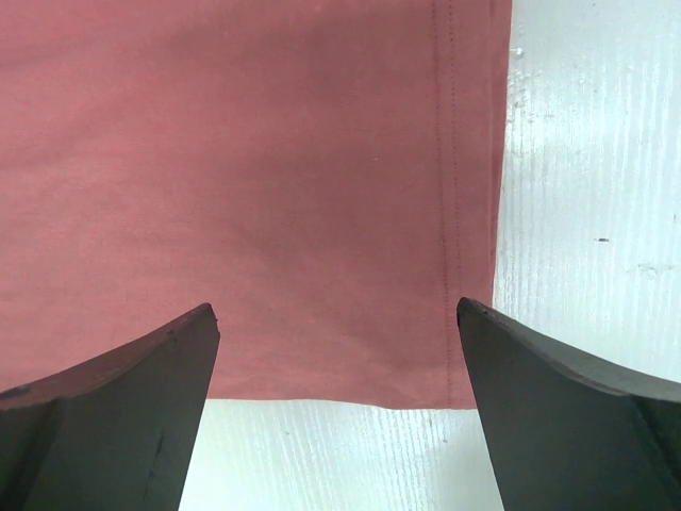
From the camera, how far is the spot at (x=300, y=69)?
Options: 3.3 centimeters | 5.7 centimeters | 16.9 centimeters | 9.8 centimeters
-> 16.9 centimeters
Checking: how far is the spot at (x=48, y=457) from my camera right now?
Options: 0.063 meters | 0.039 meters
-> 0.063 meters
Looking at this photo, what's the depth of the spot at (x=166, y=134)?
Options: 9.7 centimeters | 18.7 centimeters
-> 18.7 centimeters
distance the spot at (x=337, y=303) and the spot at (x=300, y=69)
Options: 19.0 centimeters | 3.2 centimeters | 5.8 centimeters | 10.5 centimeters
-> 10.5 centimeters
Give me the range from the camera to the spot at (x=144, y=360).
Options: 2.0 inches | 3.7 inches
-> 3.7 inches
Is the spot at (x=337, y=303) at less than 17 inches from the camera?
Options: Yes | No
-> Yes
